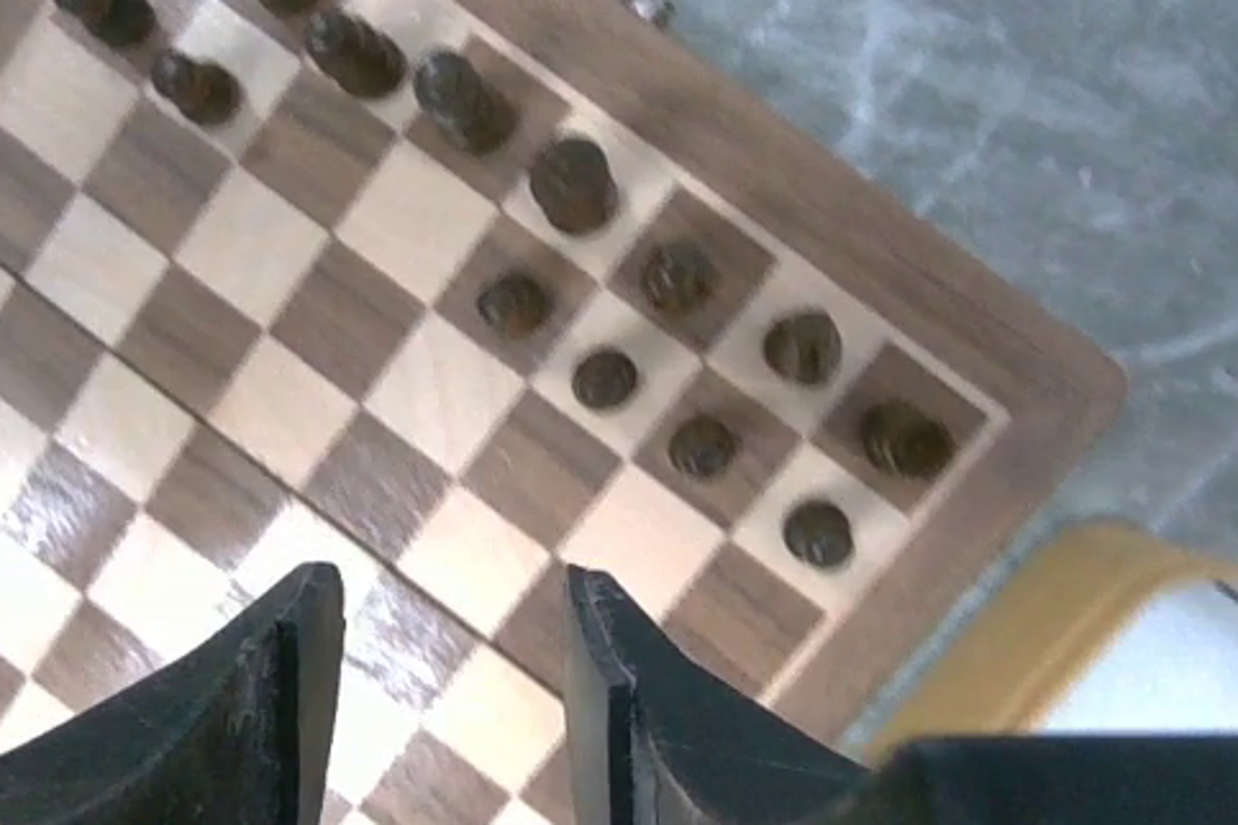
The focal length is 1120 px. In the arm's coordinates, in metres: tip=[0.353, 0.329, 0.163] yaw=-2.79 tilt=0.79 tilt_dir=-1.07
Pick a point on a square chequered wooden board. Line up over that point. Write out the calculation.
Square chequered wooden board: pixel (137, 380)
Where the gripper would land: (552, 479)
Gap right in the image ≈ -0.108 m
Gap up in the image ≈ 0.024 m
Image right, in the arm's axes = (cos(yaw), sin(yaw)) = (cos(-2.79), sin(-2.79)) = (-0.939, -0.344)
Image up, in the arm's axes = (-sin(yaw), cos(yaw)) = (0.344, -0.939)
Move = gap right · image right + gap up · image up = -0.108 · (-0.939, -0.344) + 0.024 · (0.344, -0.939) = (0.110, 0.015) m
Target = tip + move = (0.353, 0.329) + (0.110, 0.015) = (0.463, 0.344) m
Length of the move = √(0.110² + 0.015²) = 0.111 m
Already lined up (within 0.02 m)? 0.111 ≥ 0.02, so no
